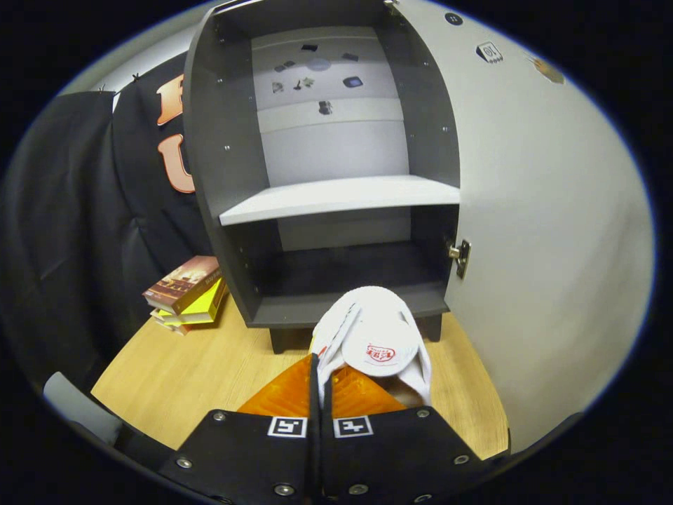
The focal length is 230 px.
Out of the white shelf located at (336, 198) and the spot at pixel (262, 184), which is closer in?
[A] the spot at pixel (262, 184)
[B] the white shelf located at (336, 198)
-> [B] the white shelf located at (336, 198)
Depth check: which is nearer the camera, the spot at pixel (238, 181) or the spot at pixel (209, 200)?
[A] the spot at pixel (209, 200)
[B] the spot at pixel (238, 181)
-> [A] the spot at pixel (209, 200)
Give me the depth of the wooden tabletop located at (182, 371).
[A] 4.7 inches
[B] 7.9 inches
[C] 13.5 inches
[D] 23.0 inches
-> [C] 13.5 inches
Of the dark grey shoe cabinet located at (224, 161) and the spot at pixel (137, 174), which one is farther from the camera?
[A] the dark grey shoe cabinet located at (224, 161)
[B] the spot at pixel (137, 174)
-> [B] the spot at pixel (137, 174)
